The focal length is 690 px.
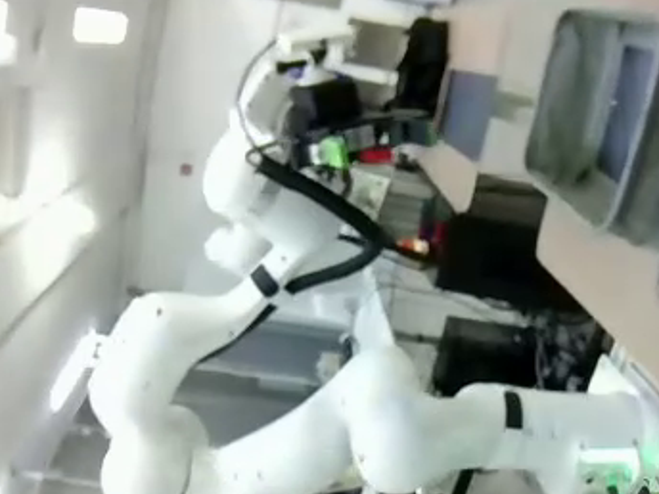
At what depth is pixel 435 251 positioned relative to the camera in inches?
78.71

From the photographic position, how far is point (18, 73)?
10.224ft

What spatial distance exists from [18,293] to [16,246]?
0.271 metres

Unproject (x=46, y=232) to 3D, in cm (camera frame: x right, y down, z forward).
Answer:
(-162.5, -11.3, 383.6)

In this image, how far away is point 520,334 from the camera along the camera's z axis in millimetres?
2987

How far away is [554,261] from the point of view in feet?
3.044

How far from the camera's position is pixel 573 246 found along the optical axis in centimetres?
87.4

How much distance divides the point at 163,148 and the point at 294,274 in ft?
17.393

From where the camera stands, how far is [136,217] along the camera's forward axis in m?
6.012

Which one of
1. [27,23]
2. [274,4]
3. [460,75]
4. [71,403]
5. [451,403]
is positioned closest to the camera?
[451,403]

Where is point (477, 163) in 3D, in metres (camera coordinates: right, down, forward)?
(0.406, -0.235, 1.909)

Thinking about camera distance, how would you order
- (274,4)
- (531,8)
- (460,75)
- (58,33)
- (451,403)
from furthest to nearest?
(274,4)
(531,8)
(58,33)
(460,75)
(451,403)

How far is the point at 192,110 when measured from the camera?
19.107 ft

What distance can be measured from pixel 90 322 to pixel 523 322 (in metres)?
3.365

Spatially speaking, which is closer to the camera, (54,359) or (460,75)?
(460,75)

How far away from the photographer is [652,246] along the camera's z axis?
0.624 m

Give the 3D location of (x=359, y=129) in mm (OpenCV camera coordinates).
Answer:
(29, -121, 715)

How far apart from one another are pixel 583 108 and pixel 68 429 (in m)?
4.408

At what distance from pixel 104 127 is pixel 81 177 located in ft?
1.734

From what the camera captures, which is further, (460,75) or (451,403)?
(460,75)

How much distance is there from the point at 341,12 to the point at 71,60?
2.574m

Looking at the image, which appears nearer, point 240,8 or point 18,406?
point 18,406

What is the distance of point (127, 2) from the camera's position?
4.743m
